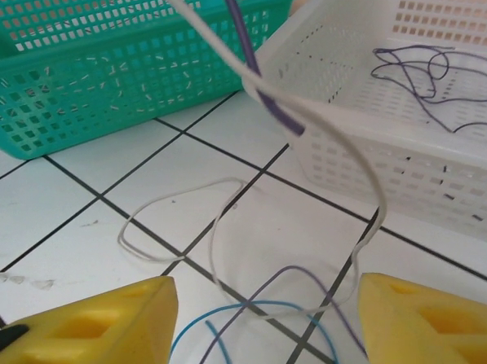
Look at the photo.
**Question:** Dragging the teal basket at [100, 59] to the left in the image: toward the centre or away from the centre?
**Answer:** Away from the centre

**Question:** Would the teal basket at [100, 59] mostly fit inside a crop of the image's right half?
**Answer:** No

